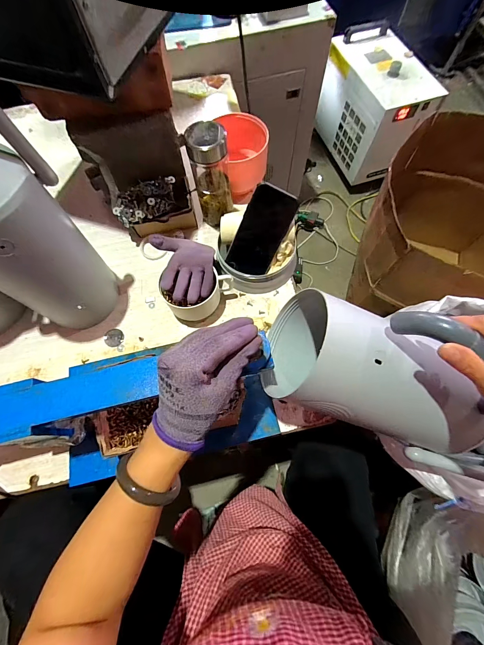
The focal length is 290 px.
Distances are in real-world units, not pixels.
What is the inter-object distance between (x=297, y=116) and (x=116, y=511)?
1301 millimetres

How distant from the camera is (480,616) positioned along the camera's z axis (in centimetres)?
60.9

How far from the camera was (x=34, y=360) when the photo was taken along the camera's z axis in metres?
0.56

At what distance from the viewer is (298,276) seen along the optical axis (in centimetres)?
134.5

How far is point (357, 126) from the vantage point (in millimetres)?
1325

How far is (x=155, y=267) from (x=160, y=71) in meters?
0.33

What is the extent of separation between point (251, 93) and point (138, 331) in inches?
35.18

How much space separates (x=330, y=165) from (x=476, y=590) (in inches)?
71.28

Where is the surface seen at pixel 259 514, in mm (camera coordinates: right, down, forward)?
(35, 393, 587)

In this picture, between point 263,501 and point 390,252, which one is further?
point 390,252

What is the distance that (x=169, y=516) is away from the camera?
0.97 metres

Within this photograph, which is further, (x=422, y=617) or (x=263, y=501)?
(x=263, y=501)

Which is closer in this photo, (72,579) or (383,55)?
(72,579)

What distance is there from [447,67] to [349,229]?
5.149 ft

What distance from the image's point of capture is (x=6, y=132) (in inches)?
12.99

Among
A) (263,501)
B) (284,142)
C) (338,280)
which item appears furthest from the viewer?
(338,280)

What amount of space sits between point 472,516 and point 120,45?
0.88 metres

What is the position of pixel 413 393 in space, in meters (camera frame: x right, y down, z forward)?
(0.201, 0.083, 0.338)

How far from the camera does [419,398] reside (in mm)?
339

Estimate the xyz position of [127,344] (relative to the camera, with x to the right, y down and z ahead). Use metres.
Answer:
(-0.223, 0.043, 0.560)

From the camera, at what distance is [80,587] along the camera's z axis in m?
0.26

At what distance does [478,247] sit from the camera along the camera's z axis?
1.28 metres

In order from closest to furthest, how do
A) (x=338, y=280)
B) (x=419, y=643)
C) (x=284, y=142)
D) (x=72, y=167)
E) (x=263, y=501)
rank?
(x=419, y=643)
(x=263, y=501)
(x=72, y=167)
(x=284, y=142)
(x=338, y=280)
